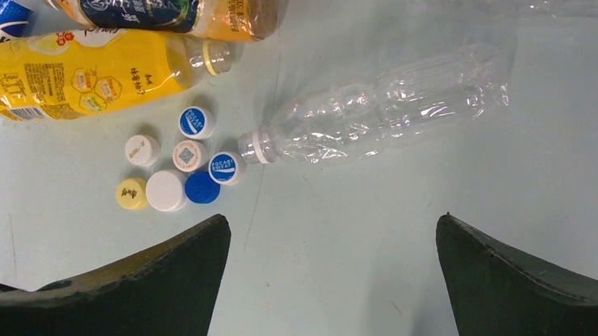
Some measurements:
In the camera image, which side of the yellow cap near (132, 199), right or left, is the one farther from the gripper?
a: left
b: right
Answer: a
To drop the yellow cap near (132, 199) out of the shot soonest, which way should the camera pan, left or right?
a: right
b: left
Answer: a
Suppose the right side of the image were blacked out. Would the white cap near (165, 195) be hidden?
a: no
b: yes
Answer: a
